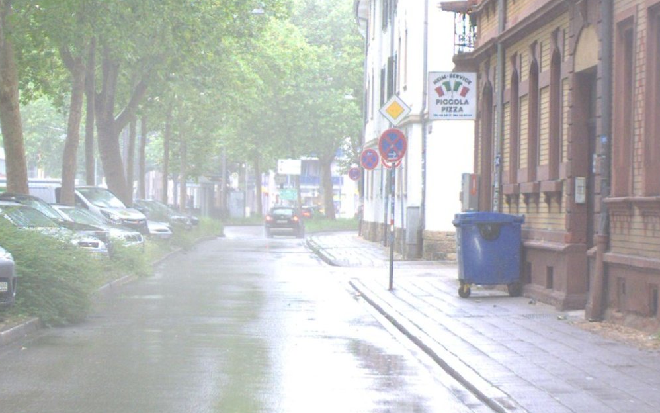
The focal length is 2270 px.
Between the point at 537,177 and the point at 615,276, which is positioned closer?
the point at 615,276

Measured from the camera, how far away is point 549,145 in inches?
1399

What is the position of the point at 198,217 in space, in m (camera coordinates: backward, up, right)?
(-77.45, -0.37, -4.52)

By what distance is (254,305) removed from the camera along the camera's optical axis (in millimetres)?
33084

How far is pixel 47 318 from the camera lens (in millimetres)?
26298

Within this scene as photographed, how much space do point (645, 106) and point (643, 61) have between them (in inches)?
20.9

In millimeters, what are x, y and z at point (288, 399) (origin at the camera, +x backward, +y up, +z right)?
(-38815, -3289, -712)

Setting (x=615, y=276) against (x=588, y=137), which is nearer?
(x=615, y=276)

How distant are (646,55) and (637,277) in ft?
8.60

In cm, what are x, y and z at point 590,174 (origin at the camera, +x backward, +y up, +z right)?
(-3050, 42, 349)

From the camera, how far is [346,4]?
38.9 m

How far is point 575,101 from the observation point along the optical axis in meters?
32.9

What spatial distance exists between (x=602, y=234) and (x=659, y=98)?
476 cm

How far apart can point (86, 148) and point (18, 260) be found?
3402 centimetres

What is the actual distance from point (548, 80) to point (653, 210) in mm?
10109

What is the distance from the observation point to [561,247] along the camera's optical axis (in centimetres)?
3380

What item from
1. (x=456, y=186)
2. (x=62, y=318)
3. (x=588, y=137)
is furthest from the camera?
(x=456, y=186)

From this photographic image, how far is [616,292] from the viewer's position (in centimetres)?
2731

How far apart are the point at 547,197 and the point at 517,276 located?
135 centimetres

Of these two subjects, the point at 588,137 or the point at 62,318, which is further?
the point at 588,137

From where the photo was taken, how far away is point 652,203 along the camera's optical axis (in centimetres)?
2568

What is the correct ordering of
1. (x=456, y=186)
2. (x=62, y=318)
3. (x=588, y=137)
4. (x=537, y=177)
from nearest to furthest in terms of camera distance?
(x=62, y=318) < (x=588, y=137) < (x=537, y=177) < (x=456, y=186)

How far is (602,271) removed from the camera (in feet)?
98.9
